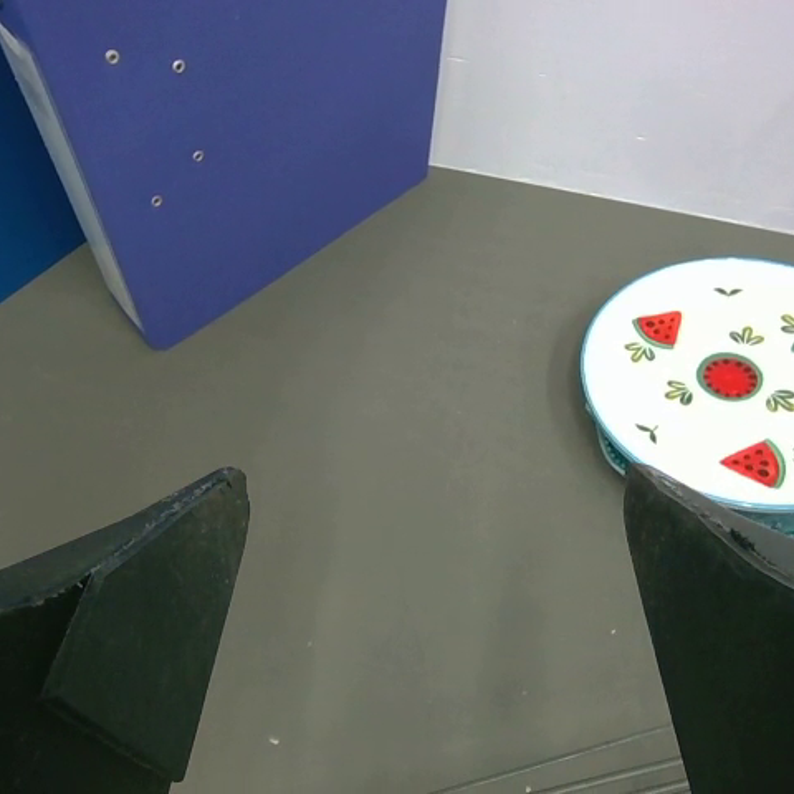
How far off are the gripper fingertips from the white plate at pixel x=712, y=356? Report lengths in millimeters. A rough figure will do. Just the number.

349

